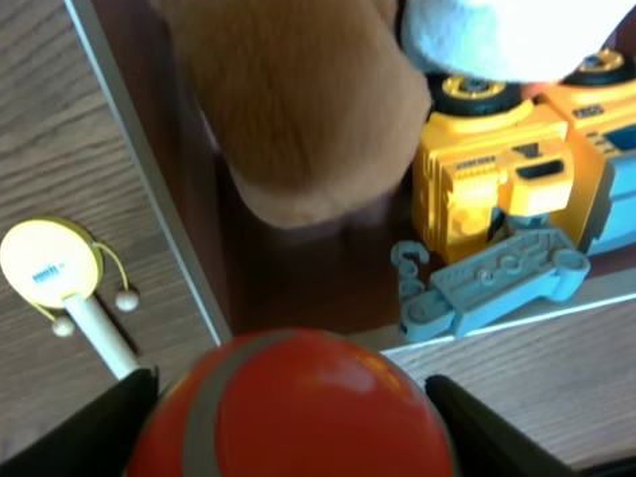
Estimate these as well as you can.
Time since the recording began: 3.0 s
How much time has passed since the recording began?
3.0 seconds

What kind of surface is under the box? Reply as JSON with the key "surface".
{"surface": "grey-brown wood-grain surface"}

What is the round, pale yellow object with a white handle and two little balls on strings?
It looks like a toy rattle drum.

Is the brown plush at pixel (x=291, y=115) less than 140 mm from the gripper's fingertips? Write 1 for yes and 0 for no.
1

How far ahead of your fingertips is the spot at pixel (x=49, y=262), counting only the way the gripper faces (millimetres)? Roughly is fine.
123 mm.

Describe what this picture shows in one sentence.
A gripper holds a shiny red rounded object with a grey stripe near an open box of soft and plastic toys, with another toy lying outside the box.

